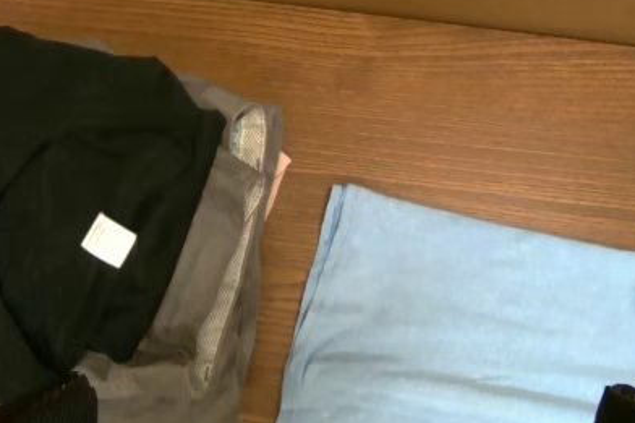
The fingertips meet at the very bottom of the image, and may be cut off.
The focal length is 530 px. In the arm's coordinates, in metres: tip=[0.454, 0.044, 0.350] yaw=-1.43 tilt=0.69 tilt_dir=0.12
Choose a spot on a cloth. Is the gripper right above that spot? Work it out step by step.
Cloth: at (52, 145)
Going straight down, the gripper lands at: (335, 355)
Gap right in the image: about -0.188 m
Gap up in the image: about 0.134 m
Image right, in the arm's axes = (cos(yaw), sin(yaw)) = (cos(-1.43), sin(-1.43)) = (0.140, -0.990)
Image up, in the arm's axes = (-sin(yaw), cos(yaw)) = (0.990, 0.140)
Move = gap right * image right + gap up * image up = -0.188 * (0.140, -0.990) + 0.134 * (0.990, 0.140) = (0.106, 0.205) m
Goal = tip + move = (0.454, 0.044) + (0.106, 0.205) = (0.560, 0.249) m
Distance to move = sqrt(0.106^2 + 0.205^2) = 0.231 m
Lined up (within 0.02 m)? 0.231 >= 0.02, so no
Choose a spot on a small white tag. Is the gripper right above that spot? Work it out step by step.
Small white tag: at (110, 239)
Going straight down, the gripper lands at: (335, 355)
Gap right in the image: about -0.157 m
Gap up in the image: about 0.078 m
Image right, in the arm's axes = (cos(yaw), sin(yaw)) = (cos(-1.43), sin(-1.43)) = (0.140, -0.990)
Image up, in the arm's axes = (-sin(yaw), cos(yaw)) = (0.990, 0.140)
Move = gap right * image right + gap up * image up = -0.157 * (0.140, -0.990) + 0.078 * (0.990, 0.140) = (0.055, 0.166) m
Goal = tip + move = (0.454, 0.044) + (0.055, 0.166) = (0.509, 0.210) m
Distance to move = sqrt(0.055^2 + 0.166^2) = 0.175 m
Lined up (within 0.02 m)? 0.175 >= 0.02, so no
